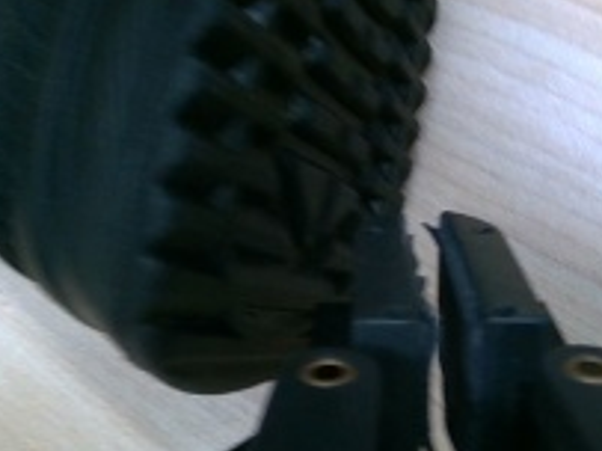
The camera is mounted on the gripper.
which one closer to camera, the spot at pixel (7,191) or the spot at pixel (467,212)? Tell me briefly.
Should be the spot at pixel (7,191).
Is the spot at pixel (4,203) more in the foreground than the spot at pixel (28,437)?
Yes
The spot at pixel (502,434) to the spot at pixel (185,218), how far (cm)? A rough figure will do. Tell me briefly.
5 cm or so.
Figure out the depth difference between the spot at pixel (185,218) and the closer spot at pixel (559,366)
Measure in cm. A rough figure will do. Tell me briefly.
I'd say 2 cm.
